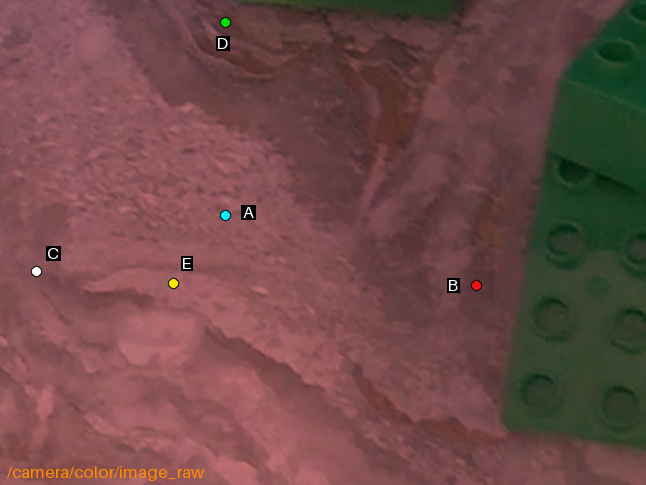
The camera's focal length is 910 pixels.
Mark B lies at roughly 21.7 cm from the camera.
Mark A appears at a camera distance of 24.4 cm.
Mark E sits 24.3 cm from the camera.
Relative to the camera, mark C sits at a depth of 25.8 cm.
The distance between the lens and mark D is 26.0 cm.
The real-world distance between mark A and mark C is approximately 5.9 cm.
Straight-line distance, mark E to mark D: 7.5 cm.
